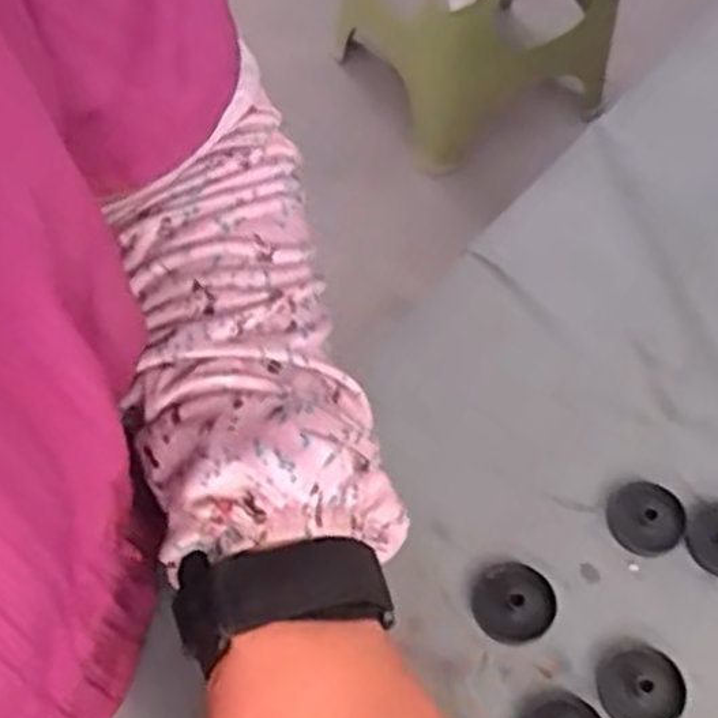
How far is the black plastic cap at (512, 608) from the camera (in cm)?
38.5
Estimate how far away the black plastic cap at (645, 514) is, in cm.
40.9
